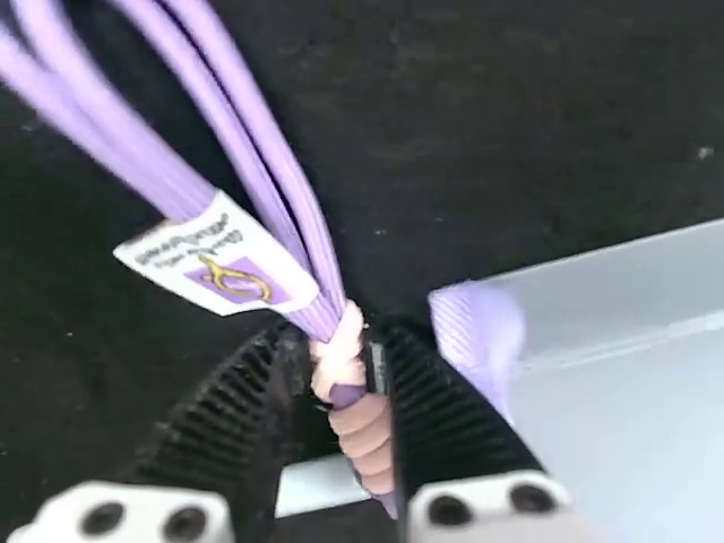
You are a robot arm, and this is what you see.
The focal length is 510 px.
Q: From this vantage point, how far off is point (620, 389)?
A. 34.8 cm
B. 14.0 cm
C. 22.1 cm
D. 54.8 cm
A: B
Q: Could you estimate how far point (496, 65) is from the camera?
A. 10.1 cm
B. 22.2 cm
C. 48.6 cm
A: A
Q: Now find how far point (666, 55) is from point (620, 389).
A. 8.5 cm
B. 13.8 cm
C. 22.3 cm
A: A
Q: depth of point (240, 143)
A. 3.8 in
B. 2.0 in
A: A
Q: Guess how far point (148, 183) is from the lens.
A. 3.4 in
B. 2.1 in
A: A
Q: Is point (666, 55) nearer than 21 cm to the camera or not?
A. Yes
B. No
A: A
